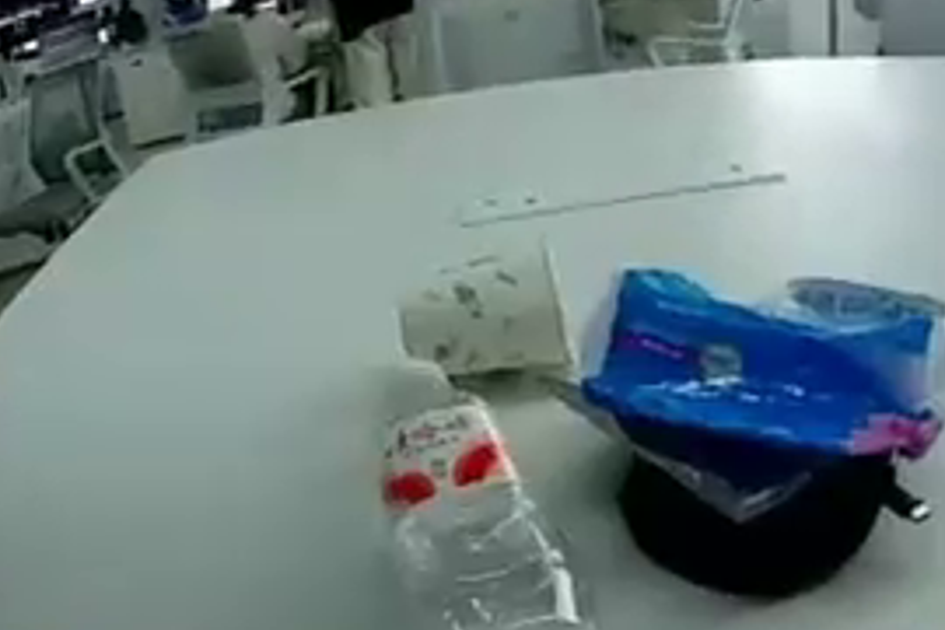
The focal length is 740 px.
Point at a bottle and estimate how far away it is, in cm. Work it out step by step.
Pixel: (491, 586)
Endpoints: (404, 580), (543, 522)
Size in the image = √((543 − 404)² + (580 − 522)²) = 151 px
True size ≈ 4.8 cm
Depth = focal length × true size ÷ size in the image = 740 × 4.8 ÷ 151 = 23.5 cm
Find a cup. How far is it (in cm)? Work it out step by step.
Pixel: (491, 313)
Endpoints: (400, 338), (562, 307)
Size in the image = √((562 − 400)² + (338 − 307)²) = 165 px
True size ≈ 8.4 cm
Depth = focal length × true size ÷ size in the image = 740 × 8.4 ÷ 165 = 37.7 cm
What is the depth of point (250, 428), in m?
0.37
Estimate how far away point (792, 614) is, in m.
0.24
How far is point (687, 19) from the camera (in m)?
3.40
